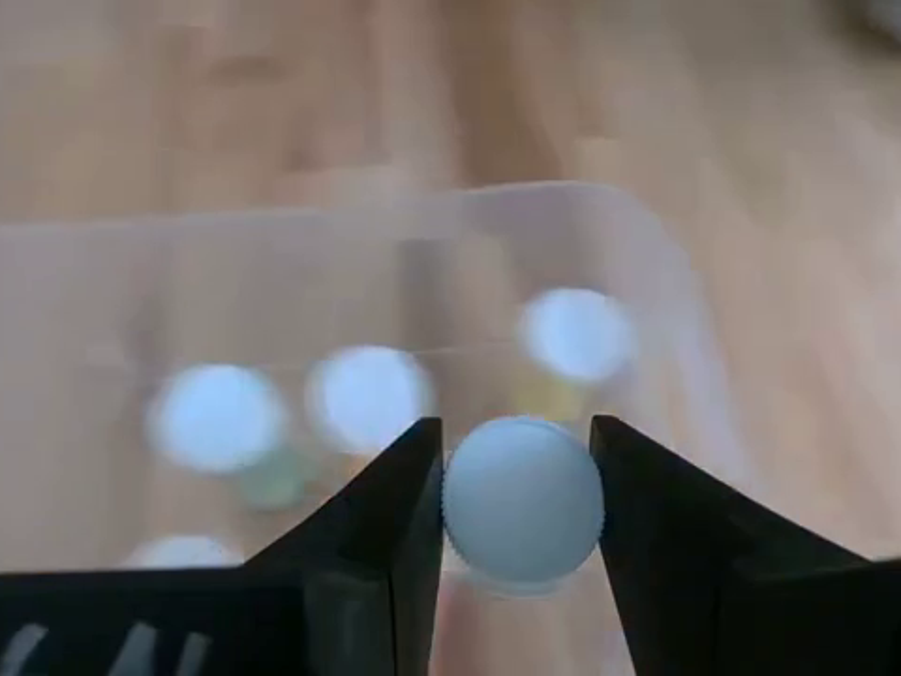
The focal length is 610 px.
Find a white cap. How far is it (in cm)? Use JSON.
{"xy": [577, 331], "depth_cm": 16.2}
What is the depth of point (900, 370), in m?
0.23
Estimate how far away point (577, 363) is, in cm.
15.9
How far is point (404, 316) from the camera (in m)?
0.23
